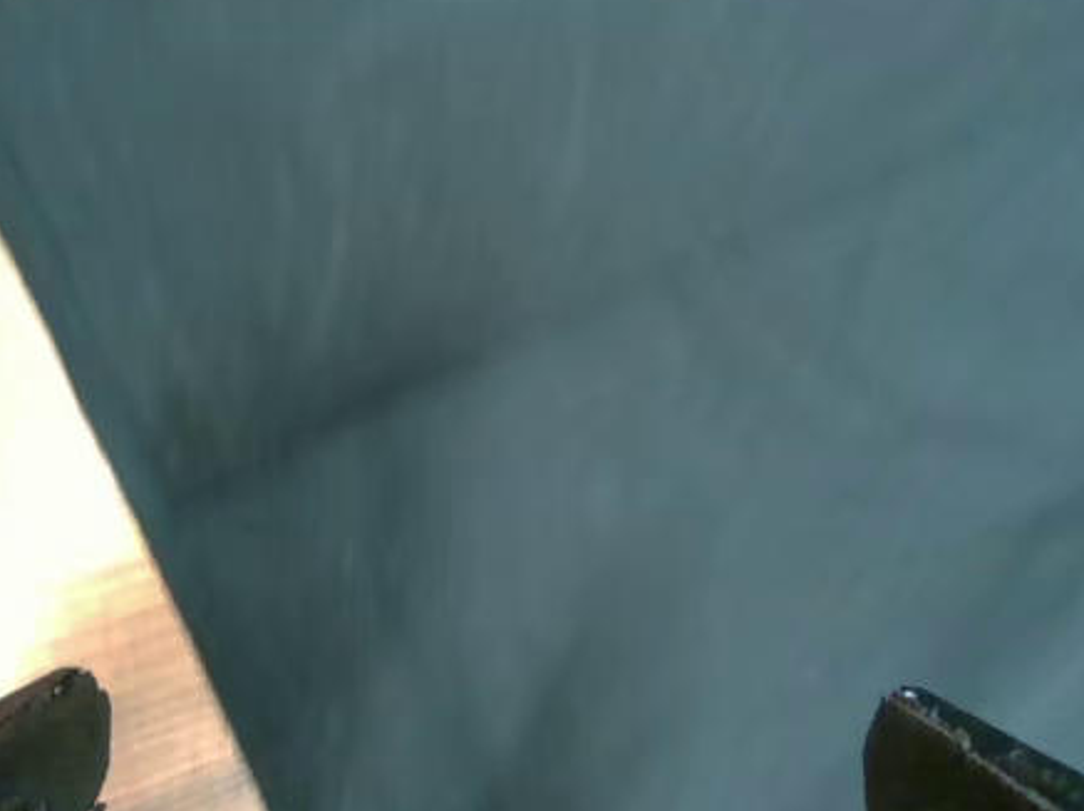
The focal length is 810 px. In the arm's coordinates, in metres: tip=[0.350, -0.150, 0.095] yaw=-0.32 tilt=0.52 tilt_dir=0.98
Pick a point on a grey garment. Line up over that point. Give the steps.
Grey garment: at (670, 331)
Where the gripper would land: (424, 587)
Error right in the picture ≈ 0.063 m
Error up in the picture ≈ 0.065 m
Picture right, in the arm's axes = (cos(yaw), sin(yaw)) = (cos(-0.32), sin(-0.32)) = (0.949, -0.315)
Picture up, in the arm's axes = (-sin(yaw), cos(yaw)) = (0.315, 0.949)
Move = error right × picture right + error up × picture up = 0.063 × (0.949, -0.315) + 0.065 × (0.315, 0.949) = (0.080, 0.042) m
New position = tip + move = (0.350, -0.150) + (0.080, 0.042) = (0.430, -0.108) m
Length of the move = √(0.080² + 0.042²) = 0.090 m
Lined up already (within 0.02 m)? 0.090 ≥ 0.02, so no
